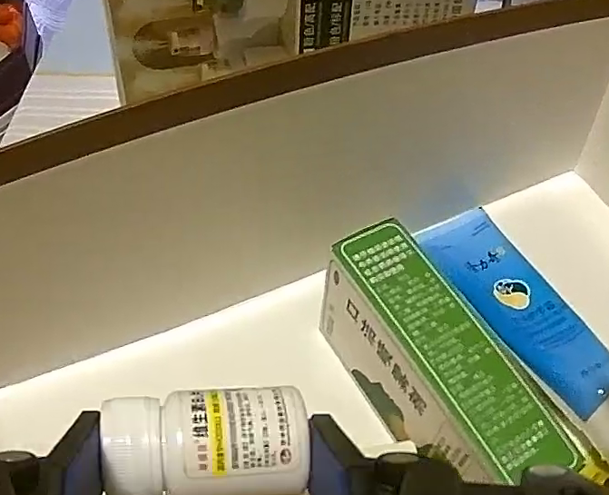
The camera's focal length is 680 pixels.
(1) The surface at (556, 242) — depth? Measure in inches.
Solution: 12.7 inches.
(2) distance the surface at (516, 320) and the surface at (6, 217)
Measure in inches.
Solution: 8.1 inches.
(3) The surface at (112, 268) — depth? Measure in inches.
Solution: 9.2 inches.
(4) what is distance of the surface at (263, 108) to the camera
Measure in inches.
Solution: 8.5 inches.
(5) Say which is more distant from the camera: the surface at (516, 320) or the surface at (591, 483).
Solution: The surface at (516, 320).
(6) Tell me how far it is between the surface at (112, 268) and the surface at (263, 108). Measure in inches.
Solution: 3.1 inches.
